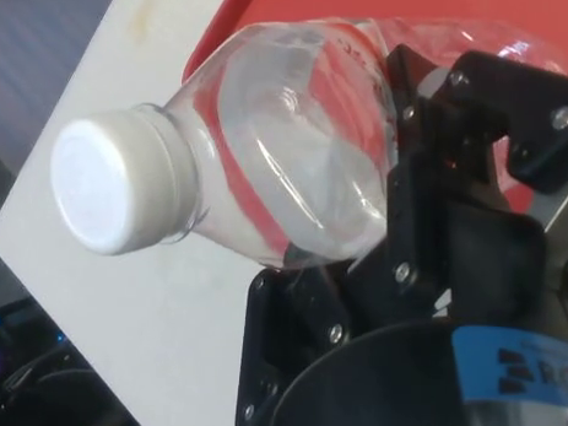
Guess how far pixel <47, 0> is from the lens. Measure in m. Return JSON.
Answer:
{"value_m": 0.626}
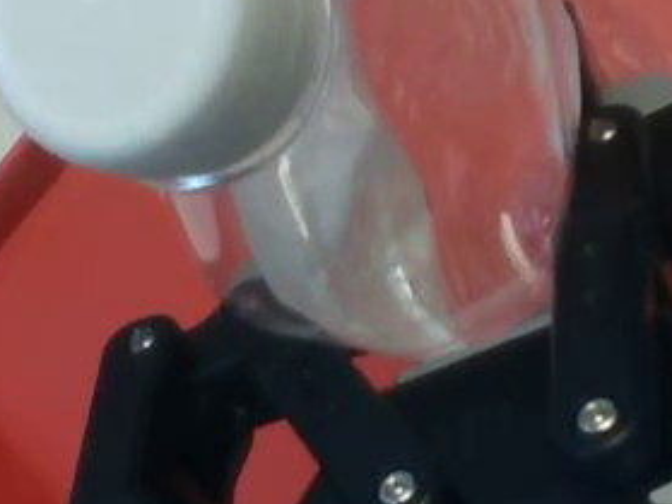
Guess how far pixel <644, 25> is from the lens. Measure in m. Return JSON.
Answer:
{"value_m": 0.381}
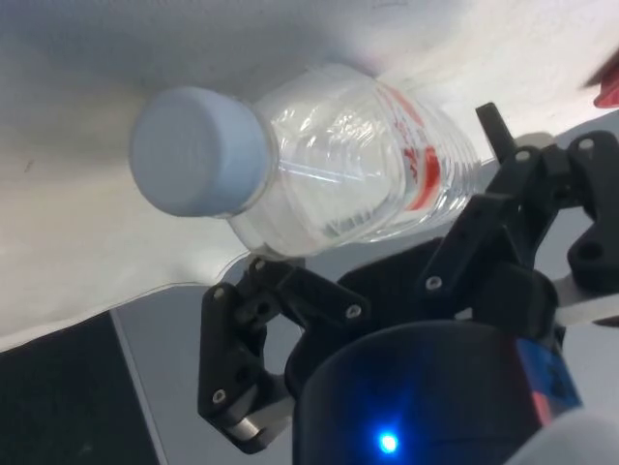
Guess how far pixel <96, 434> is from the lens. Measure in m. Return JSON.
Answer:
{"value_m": 1.200}
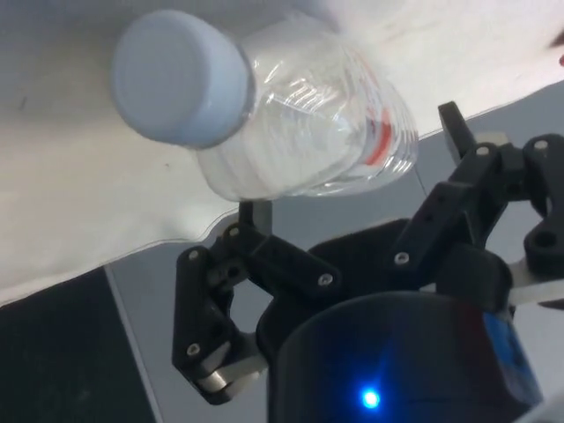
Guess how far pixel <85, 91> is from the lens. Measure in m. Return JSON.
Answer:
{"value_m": 0.198}
